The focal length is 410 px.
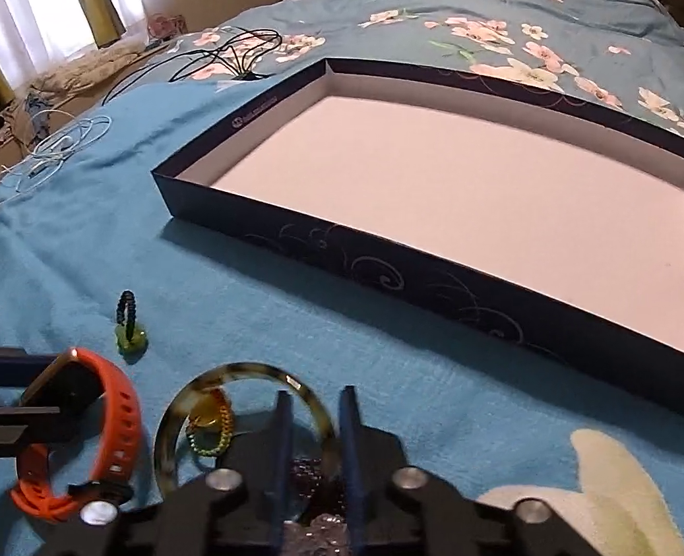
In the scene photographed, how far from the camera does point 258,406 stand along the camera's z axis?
5.43 inches

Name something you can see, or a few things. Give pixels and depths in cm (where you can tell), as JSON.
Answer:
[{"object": "wristband", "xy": [111, 440], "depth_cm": 10.4}, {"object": "box", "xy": [442, 295], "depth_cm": 14.5}, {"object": "bangle", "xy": [185, 408]}]

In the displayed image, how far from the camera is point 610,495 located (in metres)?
0.097

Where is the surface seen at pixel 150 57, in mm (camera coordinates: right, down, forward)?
(-1062, -1290, 1880)

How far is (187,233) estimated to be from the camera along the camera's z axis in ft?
0.693

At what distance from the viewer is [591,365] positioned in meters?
0.124

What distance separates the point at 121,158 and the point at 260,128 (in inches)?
5.15

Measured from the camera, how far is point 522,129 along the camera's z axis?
24.7 centimetres

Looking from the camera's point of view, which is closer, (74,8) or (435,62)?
(435,62)

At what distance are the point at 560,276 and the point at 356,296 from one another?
0.092m

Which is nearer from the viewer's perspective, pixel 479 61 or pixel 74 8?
pixel 479 61

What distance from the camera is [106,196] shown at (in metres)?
0.257

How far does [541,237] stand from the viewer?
178mm

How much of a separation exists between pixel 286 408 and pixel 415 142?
19.6 centimetres

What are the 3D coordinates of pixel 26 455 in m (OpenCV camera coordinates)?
(-0.127, 0.070, 0.115)

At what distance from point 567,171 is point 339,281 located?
15.8cm

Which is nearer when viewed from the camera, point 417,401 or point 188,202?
point 417,401

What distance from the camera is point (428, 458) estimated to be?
0.387 feet
